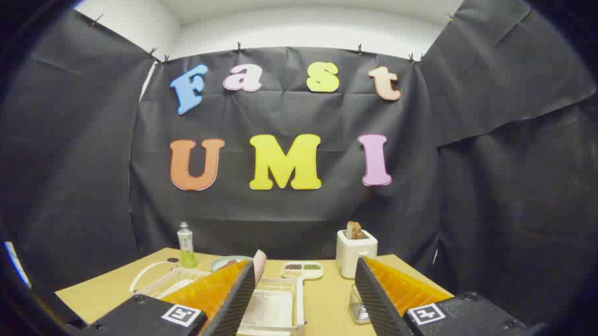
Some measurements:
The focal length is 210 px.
- Out of the spot at 409,50 and the spot at 200,204, which one is the farther away?
= spot at 409,50
- So how far is the spot at 184,297 from the spot at 199,254, in cm?
= 93.4
- Tell me which of the spot at 184,297 and the spot at 207,267 is more distant from the lens.
= spot at 207,267
- What is the distance between the camera and the spot at 199,254, in cm?
= 82.4
- Is the spot at 310,264 or is the spot at 225,90 the farther one from the camera?
= spot at 225,90
- what's the real distance the spot at 409,50 to the spot at 200,204
In cm, please.
= 179.2
- Using depth, how far is the spot at 225,90 from the spot at 310,264, in cm?
= 108.3
